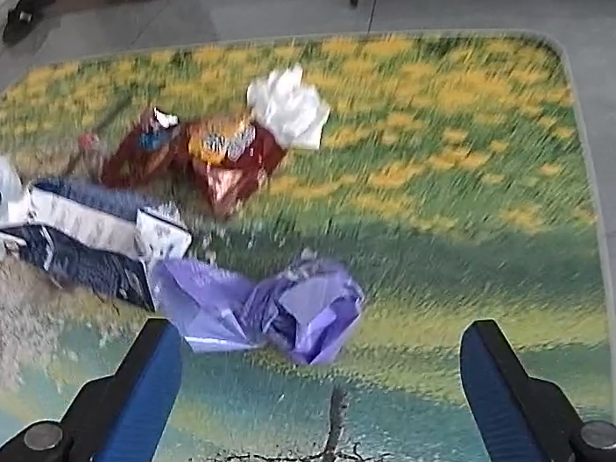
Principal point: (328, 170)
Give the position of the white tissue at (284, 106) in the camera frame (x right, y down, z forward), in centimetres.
(-2.6, -6.1, 37.8)

